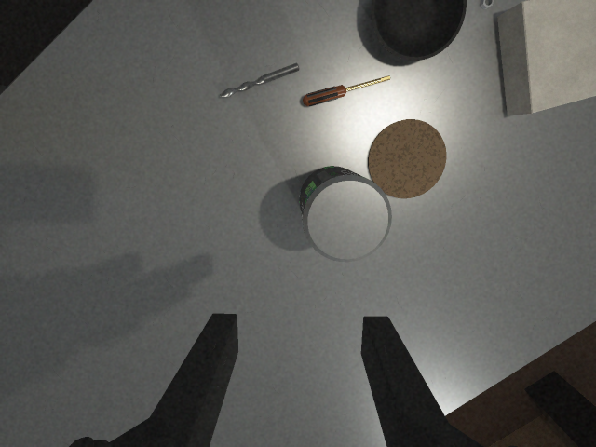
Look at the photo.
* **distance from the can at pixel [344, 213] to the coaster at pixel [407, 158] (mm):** 142
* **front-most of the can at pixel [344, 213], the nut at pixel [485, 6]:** can
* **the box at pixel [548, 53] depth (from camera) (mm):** 301
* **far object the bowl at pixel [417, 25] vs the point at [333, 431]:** point at [333, 431]
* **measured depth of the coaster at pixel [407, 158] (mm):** 355
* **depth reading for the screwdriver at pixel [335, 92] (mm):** 329
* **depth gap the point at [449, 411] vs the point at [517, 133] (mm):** 89
